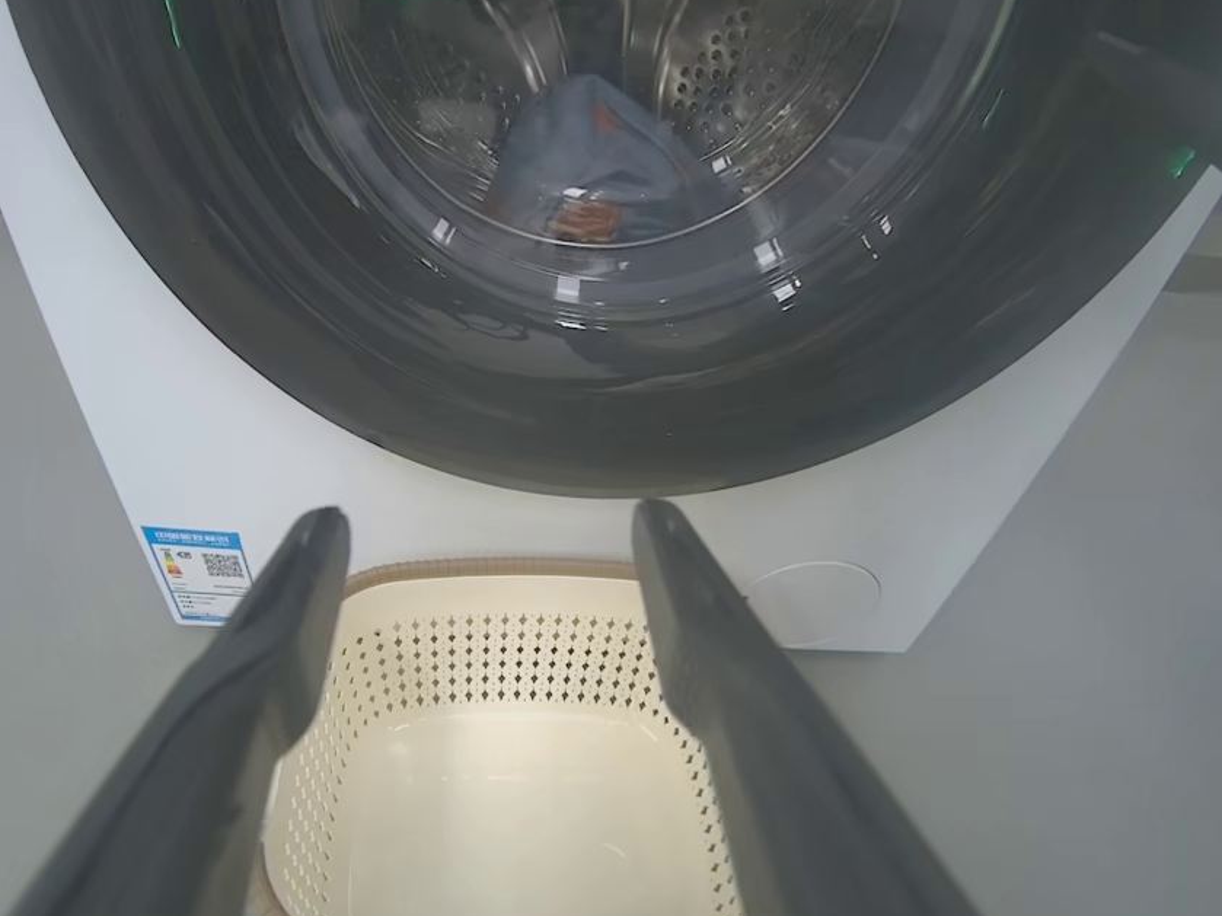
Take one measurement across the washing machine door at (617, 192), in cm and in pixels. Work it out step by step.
Real size ~ 43.0 cm
Edges: (99, 192), (1183, 192)
Size in the image = 1183 - 99 = 1084 px
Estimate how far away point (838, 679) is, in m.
0.534
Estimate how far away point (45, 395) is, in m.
0.753
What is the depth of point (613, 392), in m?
0.350
